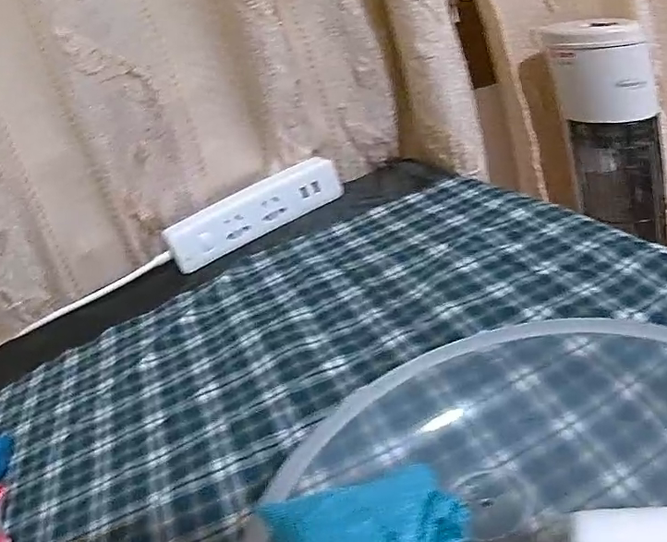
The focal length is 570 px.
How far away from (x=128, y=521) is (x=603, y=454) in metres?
0.231

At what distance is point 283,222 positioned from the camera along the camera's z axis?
22.75 inches

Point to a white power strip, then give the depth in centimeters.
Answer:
(254,224), 56.7 centimeters

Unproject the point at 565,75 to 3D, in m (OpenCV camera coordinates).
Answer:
(0.248, -0.218, 0.548)

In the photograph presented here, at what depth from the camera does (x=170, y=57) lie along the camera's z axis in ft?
1.686

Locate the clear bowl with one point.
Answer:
[564, 336]

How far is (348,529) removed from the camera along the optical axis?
15.9 centimetres

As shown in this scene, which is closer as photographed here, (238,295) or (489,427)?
(489,427)

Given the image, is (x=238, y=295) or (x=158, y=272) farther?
(x=158, y=272)

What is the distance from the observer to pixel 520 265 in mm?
365

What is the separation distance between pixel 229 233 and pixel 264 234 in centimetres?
3.6

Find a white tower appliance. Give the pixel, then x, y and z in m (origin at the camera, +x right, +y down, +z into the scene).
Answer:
[607,123], at (0.291, -0.170, 0.545)

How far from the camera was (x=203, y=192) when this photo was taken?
0.575 meters

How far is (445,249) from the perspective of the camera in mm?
414

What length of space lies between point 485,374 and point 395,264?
0.177 meters

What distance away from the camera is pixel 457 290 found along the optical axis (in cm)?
35.8

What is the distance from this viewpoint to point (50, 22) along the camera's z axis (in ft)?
1.497

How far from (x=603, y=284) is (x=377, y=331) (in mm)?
143

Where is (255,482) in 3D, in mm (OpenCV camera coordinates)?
(-37, 101, 258)

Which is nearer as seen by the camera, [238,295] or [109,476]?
[109,476]
